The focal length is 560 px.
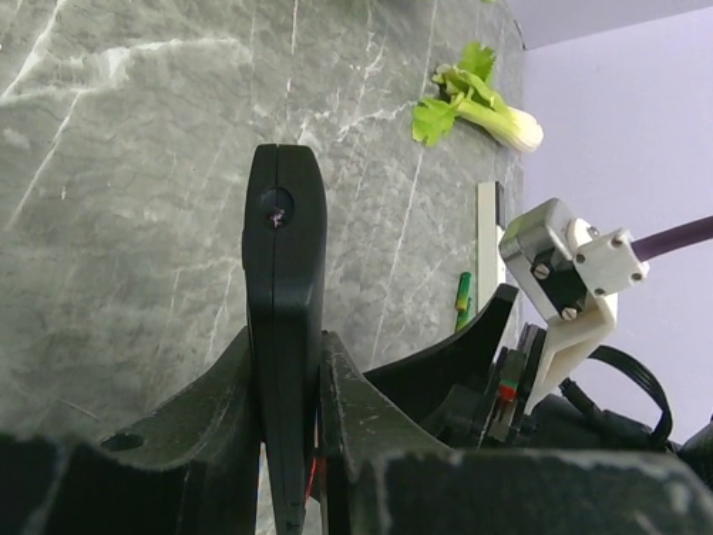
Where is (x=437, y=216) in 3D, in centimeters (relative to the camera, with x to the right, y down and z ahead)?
(7.5, -4.7, 52.5)

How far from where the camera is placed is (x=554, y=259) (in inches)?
8.43

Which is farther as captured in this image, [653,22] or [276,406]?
[653,22]

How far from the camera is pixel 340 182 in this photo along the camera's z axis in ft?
1.202

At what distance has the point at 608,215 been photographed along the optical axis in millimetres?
834

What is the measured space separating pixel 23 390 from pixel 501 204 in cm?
55.6

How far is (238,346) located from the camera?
128 mm

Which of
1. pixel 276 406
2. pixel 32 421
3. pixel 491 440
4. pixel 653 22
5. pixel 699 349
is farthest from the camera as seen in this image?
pixel 653 22

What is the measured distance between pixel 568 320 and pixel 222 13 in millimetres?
214

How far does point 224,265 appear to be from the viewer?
0.865 ft

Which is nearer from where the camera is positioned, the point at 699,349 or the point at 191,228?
the point at 191,228

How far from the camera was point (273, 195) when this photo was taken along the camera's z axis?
94mm

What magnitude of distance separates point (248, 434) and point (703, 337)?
0.804 metres

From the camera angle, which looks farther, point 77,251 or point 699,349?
point 699,349

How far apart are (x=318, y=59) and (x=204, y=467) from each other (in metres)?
0.325

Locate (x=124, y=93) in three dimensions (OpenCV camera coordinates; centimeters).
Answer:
(-9.3, -7.0, 21.6)

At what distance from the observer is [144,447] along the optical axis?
0.231 feet

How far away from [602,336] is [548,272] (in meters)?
0.033

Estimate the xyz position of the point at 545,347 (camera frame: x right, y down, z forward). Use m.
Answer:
(0.076, 0.033, 0.230)

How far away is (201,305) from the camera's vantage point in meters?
0.249

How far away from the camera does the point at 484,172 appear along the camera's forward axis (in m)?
0.671

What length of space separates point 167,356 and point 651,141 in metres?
0.814

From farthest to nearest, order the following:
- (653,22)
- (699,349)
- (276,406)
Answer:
(653,22) > (699,349) > (276,406)
